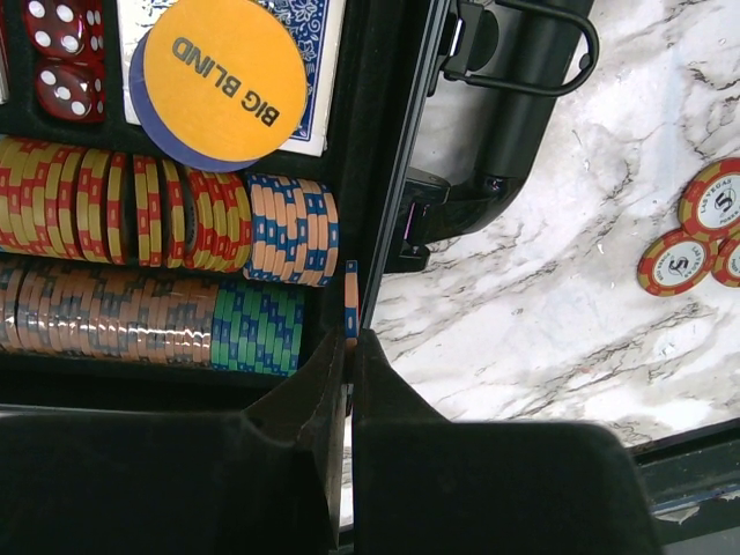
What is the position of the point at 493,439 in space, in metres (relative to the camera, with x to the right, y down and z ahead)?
(0.009, 0.011, 0.033)

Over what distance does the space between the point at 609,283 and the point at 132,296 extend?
8.81 inches

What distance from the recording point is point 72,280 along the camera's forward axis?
165mm

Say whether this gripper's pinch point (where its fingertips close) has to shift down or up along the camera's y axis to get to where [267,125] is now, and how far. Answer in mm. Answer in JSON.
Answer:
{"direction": "up", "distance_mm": 69}

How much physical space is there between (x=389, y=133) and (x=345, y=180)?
0.072 feet

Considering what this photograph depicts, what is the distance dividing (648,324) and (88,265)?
0.277 m

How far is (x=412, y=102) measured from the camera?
0.129 m

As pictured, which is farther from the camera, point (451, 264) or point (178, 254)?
point (451, 264)

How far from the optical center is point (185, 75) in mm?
134

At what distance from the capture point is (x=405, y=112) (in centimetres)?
13.1

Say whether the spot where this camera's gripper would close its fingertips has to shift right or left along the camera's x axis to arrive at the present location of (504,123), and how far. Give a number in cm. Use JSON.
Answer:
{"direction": "right", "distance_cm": 5.4}

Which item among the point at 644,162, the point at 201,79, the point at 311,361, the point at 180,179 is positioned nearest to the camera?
the point at 311,361

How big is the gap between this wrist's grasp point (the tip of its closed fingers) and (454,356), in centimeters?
11.7

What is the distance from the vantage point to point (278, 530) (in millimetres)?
54

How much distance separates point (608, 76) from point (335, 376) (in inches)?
6.52

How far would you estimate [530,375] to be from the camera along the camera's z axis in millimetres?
266

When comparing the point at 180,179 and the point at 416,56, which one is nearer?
the point at 416,56

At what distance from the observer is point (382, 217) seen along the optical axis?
14.8 cm

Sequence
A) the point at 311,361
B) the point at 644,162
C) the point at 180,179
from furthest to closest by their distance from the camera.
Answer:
the point at 644,162 > the point at 180,179 > the point at 311,361

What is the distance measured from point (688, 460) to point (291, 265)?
0.344 metres

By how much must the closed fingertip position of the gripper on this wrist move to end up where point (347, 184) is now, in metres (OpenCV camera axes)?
(-0.002, -0.052, 0.002)

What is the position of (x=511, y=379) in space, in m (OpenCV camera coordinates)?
(0.082, 0.057, 0.267)

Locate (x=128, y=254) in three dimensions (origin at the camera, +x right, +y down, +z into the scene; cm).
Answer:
(-8.4, -1.0, 15.6)

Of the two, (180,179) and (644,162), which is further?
(644,162)

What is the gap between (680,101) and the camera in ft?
0.615

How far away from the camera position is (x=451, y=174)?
0.640 feet

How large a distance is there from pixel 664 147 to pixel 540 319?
0.100m
